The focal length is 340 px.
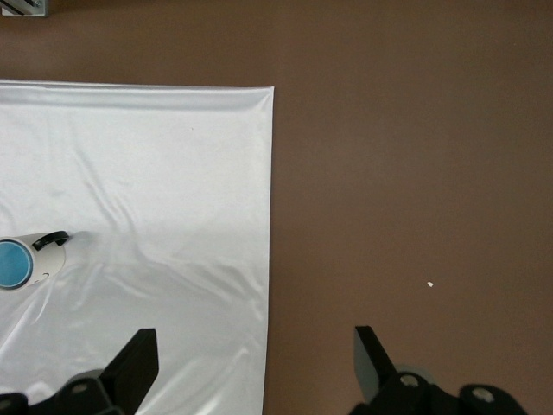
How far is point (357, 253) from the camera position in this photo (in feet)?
2.058

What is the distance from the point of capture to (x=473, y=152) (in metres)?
0.607

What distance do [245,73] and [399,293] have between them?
1.646 ft

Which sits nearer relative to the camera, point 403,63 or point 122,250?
point 403,63

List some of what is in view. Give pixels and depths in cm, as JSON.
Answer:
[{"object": "mug", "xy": [45, 258], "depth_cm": 58.7}]

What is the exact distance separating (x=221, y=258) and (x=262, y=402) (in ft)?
0.967

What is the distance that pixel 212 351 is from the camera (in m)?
0.647

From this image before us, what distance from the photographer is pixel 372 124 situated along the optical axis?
61.2cm

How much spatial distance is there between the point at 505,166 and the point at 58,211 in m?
0.847

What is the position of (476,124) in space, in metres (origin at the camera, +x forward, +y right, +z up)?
(0.604, 0.360, 0.153)

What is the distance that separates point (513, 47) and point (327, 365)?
67.7 cm

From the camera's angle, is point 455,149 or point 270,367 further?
point 270,367

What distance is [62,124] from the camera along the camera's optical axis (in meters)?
0.631

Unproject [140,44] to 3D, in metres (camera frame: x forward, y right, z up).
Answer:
(0.619, -0.258, 0.307)

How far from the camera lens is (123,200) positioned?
2.088 ft

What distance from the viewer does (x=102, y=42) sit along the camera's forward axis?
622 millimetres

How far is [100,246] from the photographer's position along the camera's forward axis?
2.110 feet
